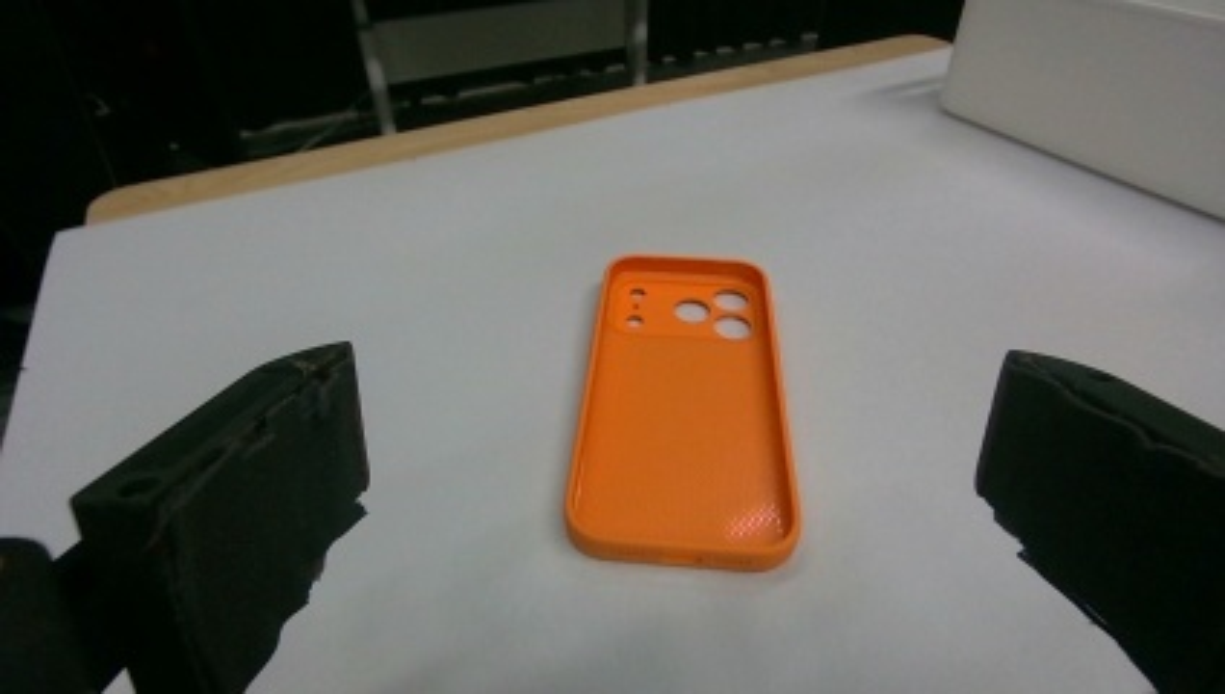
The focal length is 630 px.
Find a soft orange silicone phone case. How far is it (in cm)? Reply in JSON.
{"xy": [683, 498], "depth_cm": 21.1}
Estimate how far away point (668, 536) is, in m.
0.201
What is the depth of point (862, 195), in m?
0.375
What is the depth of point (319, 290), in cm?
30.1
